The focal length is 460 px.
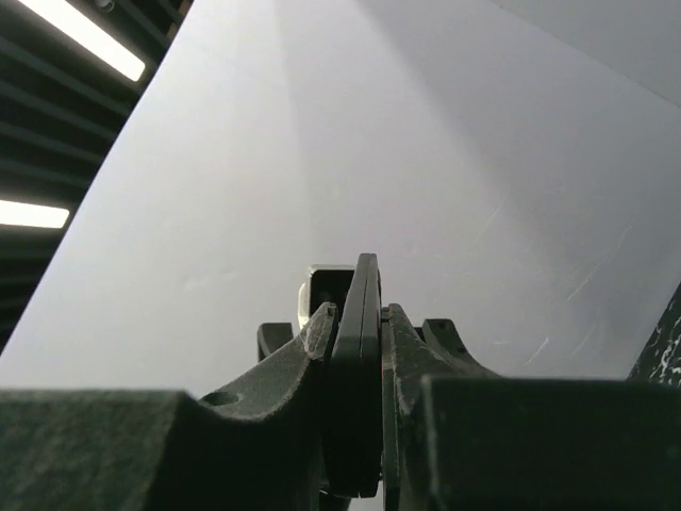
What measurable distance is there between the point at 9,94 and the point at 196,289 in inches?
73.86

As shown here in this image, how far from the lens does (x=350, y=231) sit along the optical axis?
778 mm

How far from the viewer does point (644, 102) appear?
728mm

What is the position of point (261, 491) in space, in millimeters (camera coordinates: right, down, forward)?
(-10, 29, 58)

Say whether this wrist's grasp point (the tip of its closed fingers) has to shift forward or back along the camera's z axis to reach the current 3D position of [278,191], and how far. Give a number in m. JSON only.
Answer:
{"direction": "forward", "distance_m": 0.641}

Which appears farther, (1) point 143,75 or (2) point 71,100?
(1) point 143,75

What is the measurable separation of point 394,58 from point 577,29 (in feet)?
0.968

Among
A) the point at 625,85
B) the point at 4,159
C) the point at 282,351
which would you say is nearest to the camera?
the point at 282,351

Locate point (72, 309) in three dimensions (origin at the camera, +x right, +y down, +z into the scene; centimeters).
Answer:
(-45.4, 9.2, 82.6)

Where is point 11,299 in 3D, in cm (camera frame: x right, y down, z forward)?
(-191.2, 25.9, 285.8)

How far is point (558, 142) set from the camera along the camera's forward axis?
74.2 centimetres

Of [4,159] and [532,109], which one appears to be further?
[4,159]

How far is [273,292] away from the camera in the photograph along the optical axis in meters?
0.792

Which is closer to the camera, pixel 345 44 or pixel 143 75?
pixel 345 44

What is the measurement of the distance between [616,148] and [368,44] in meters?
0.452

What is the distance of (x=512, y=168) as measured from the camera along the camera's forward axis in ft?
2.461

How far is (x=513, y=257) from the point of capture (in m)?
0.751

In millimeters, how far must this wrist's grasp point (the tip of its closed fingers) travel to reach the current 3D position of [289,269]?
646

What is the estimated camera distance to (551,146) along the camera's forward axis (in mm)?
743

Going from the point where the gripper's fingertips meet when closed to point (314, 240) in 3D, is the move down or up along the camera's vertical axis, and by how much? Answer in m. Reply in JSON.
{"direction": "up", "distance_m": 0.045}

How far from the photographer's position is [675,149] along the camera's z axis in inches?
28.48

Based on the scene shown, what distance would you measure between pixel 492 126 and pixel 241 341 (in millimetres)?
557

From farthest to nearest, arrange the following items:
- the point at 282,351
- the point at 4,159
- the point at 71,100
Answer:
1. the point at 71,100
2. the point at 4,159
3. the point at 282,351

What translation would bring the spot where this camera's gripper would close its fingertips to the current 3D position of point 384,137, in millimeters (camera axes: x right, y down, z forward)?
(69, -216, 622)

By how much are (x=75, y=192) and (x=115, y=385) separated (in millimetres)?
2382

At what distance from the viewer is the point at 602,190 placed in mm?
736

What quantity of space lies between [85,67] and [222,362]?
7.166ft
